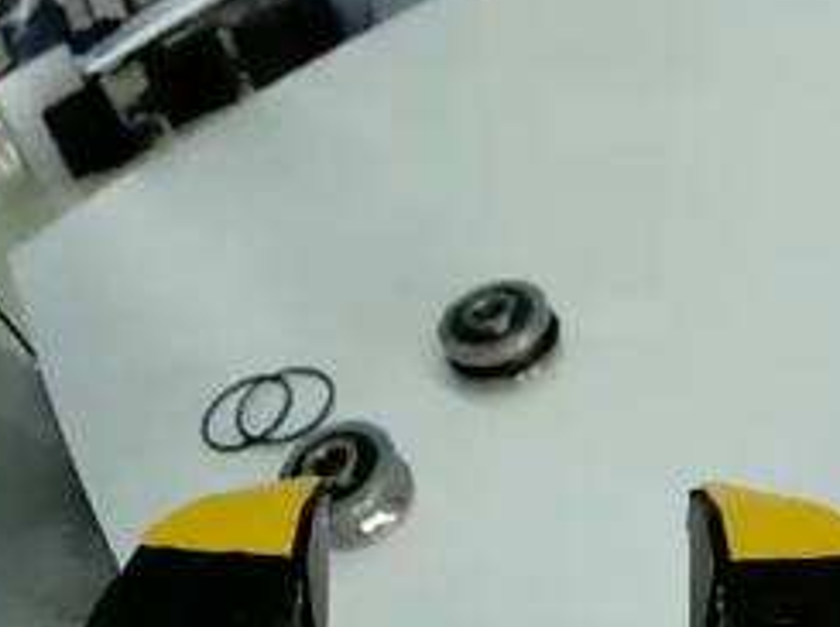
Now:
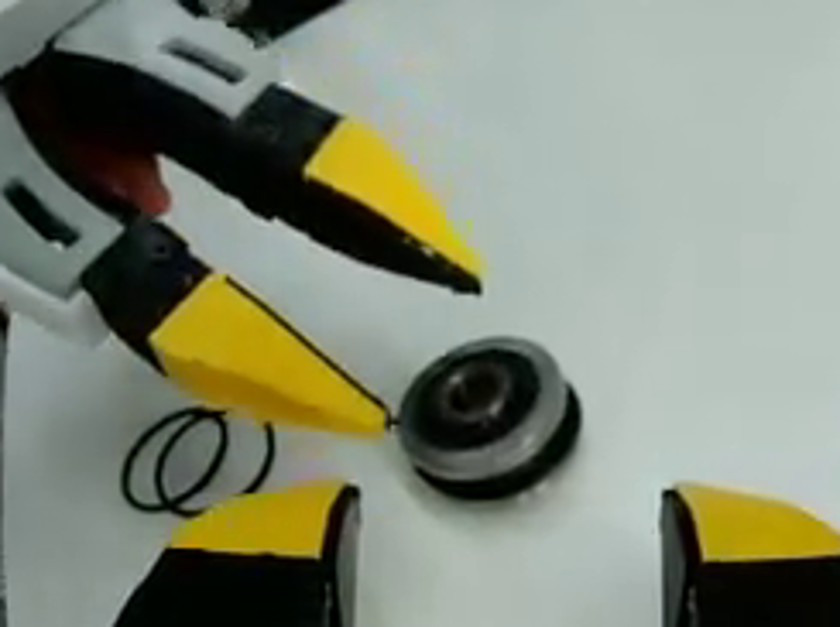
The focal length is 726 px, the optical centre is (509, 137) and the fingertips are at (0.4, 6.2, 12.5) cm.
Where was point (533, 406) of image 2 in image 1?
[532, 312]
